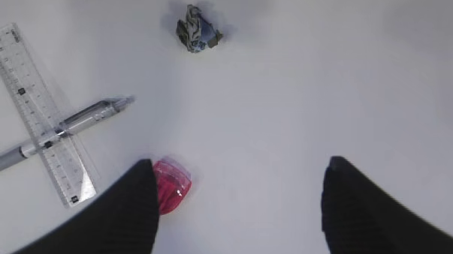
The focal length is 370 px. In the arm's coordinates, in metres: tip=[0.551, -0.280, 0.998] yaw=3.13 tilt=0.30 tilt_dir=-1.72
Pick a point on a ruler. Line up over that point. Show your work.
Ruler: pixel (37, 109)
Going straight down, the gripper lands at: (223, 90)
Offset right in the picture ≈ -0.156 m
Offset up in the picture ≈ -0.015 m
Picture right, in the arm's axes = (cos(yaw), sin(yaw)) = (cos(3.13), sin(3.13)) = (-1.000, 0.012)
Picture up, in the arm's axes = (-sin(yaw), cos(yaw)) = (-0.012, -1.000)
Move = offset right × picture right + offset up × picture up = -0.156 × (-1.000, 0.012) + (-0.015) × (-0.012, -1.000) = (0.156, 0.013) m
Target = tip + move = (0.551, -0.280) + (0.156, 0.013) = (0.707, -0.267) m
Distance to move = √(0.156² + 0.013²) = 0.157 m
Lined up already (within 0.02 m)? 0.157 ≥ 0.02, so no
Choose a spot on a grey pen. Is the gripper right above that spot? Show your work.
Grey pen: pixel (106, 109)
Going straight down, the gripper lands at: (223, 90)
Offset right in the picture ≈ -0.099 m
Offset up in the picture ≈ -0.014 m
Picture right, in the arm's axes = (cos(yaw), sin(yaw)) = (cos(3.13), sin(3.13)) = (-1.000, 0.012)
Picture up, in the arm's axes = (-sin(yaw), cos(yaw)) = (-0.012, -1.000)
Move = offset right × picture right + offset up × picture up = -0.099 × (-1.000, 0.012) + (-0.014) × (-0.012, -1.000) = (0.099, 0.013) m
Target = tip + move = (0.551, -0.280) + (0.099, 0.013) = (0.650, -0.267) m
Distance to move = √(0.099² + 0.013²) = 0.100 m
Lined up (within 0.02 m)? 0.100 ≥ 0.02, so no
